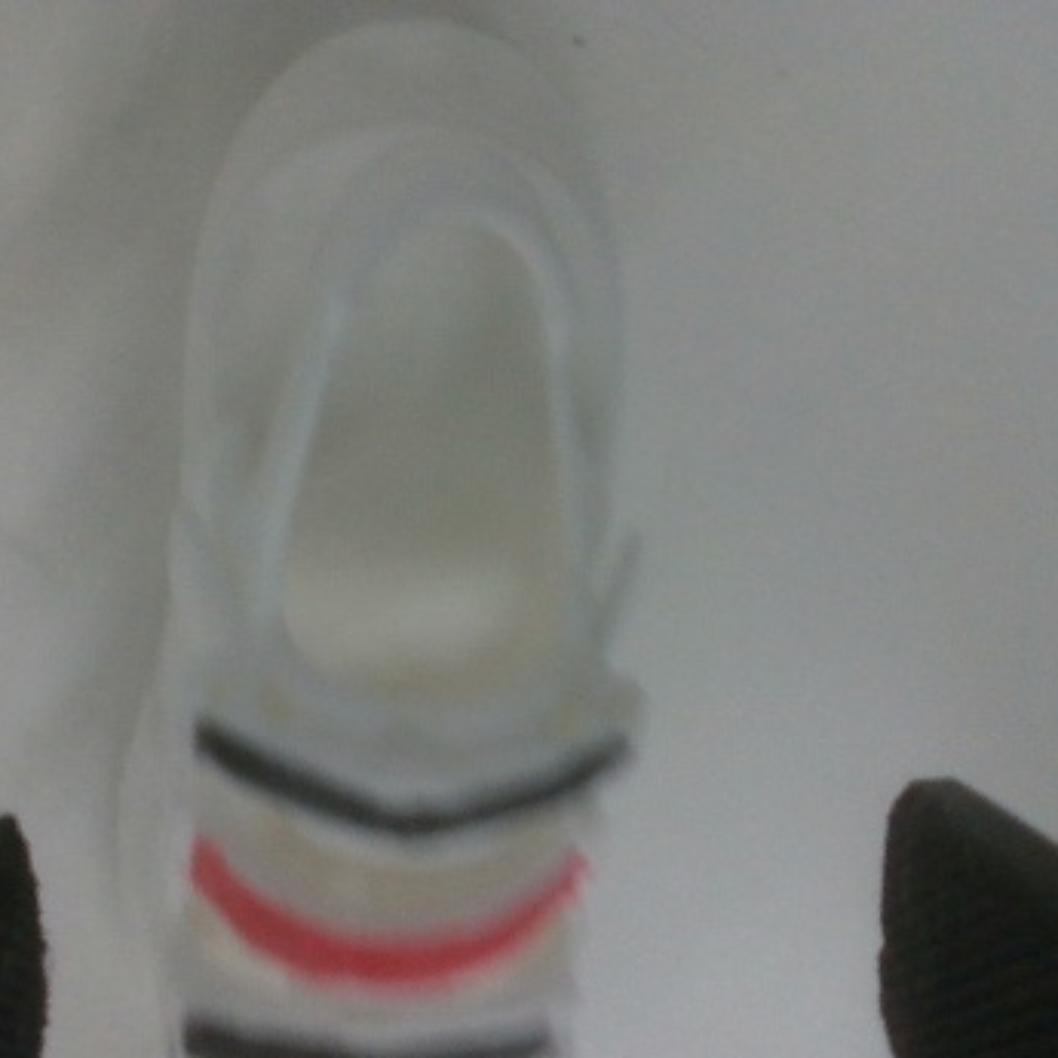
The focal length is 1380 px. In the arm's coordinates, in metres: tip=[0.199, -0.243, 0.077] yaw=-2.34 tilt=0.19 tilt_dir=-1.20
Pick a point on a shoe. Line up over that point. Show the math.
Shoe: pixel (406, 581)
Where the gripper would land: (475, 857)
Offset right in the picture ≈ -0.003 m
Offset up in the picture ≈ 0.021 m
Picture right, in the arm's axes = (cos(yaw), sin(yaw)) = (cos(-2.34), sin(-2.34)) = (-0.696, -0.718)
Picture up, in the arm's axes = (-sin(yaw), cos(yaw)) = (0.718, -0.696)
Move = offset right * picture right + offset up * picture up = -0.003 * (-0.696, -0.718) + 0.021 * (0.718, -0.696) = (0.017, -0.012) m
Target = tip + move = (0.199, -0.243) + (0.017, -0.012) = (0.216, -0.255) m
Length of the move = sqrt(0.017^2 + (-0.012)^2) = 0.021 m
Lined up before the move (within 0.02 m)? 0.021 >= 0.02, so no
